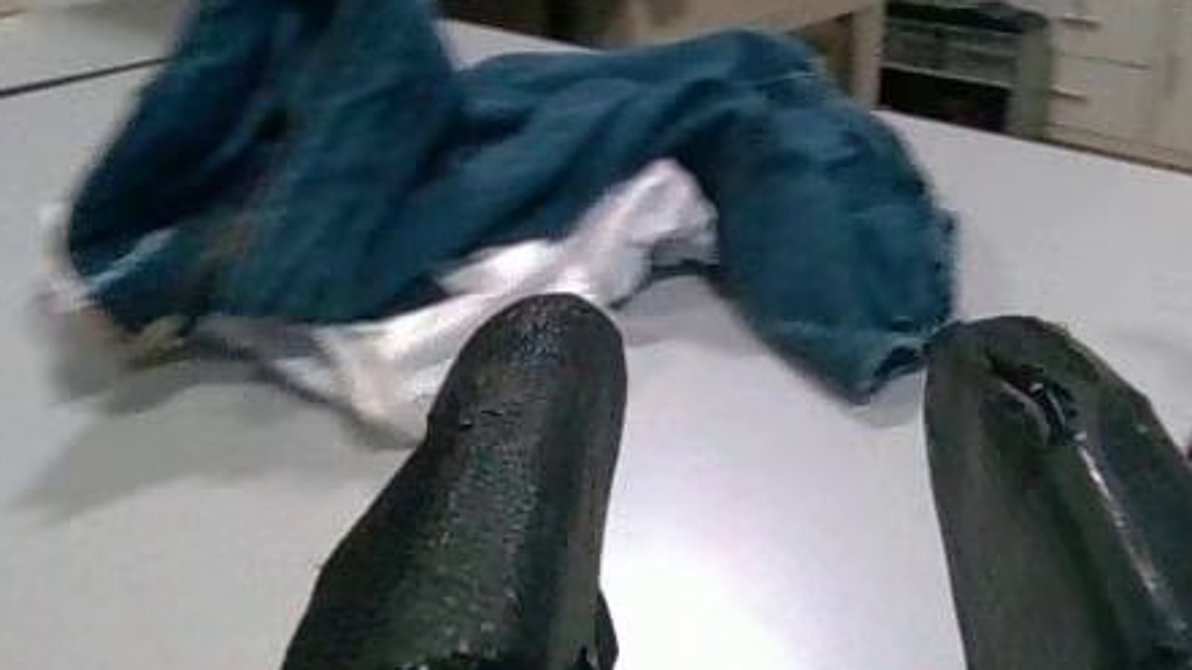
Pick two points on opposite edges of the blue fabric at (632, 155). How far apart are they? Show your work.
Actual span ≈ 29.2 cm
Edge pixels: (135, 108), (926, 184)
Span in the image = √((926 − 135)² + (184 − 108)²) = 795 px
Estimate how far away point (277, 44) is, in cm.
39.6
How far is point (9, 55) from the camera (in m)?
0.81
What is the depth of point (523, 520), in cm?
6.6
